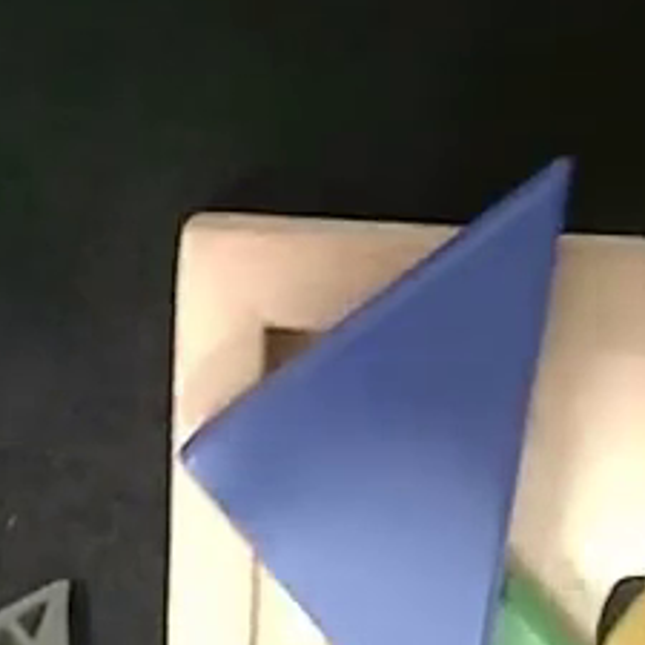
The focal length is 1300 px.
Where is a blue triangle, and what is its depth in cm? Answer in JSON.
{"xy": [365, 468], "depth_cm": 12.5}
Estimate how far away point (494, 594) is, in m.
0.128
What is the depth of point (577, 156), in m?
0.127
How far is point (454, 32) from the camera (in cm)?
12.5
